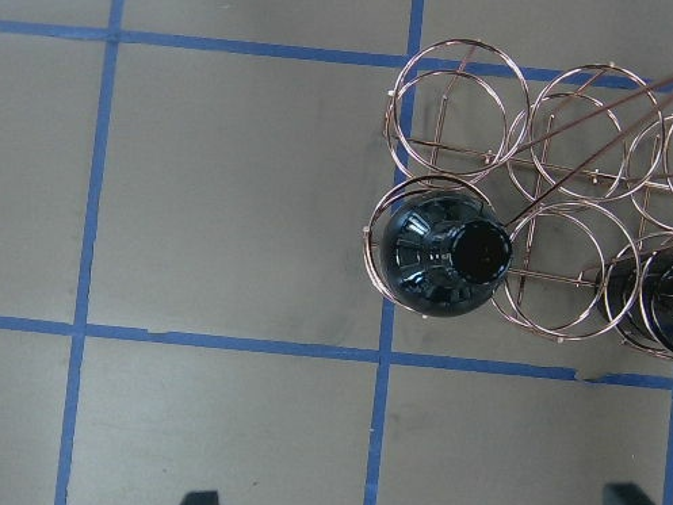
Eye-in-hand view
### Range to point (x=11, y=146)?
About 51.8 cm from the camera.

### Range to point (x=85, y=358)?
About 50.7 cm from the camera.

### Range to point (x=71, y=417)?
About 50.6 cm from the camera.

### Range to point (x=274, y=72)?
About 51.1 cm from the camera.

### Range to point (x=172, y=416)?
About 50.2 cm from the camera.

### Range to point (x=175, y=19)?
About 51.7 cm from the camera.

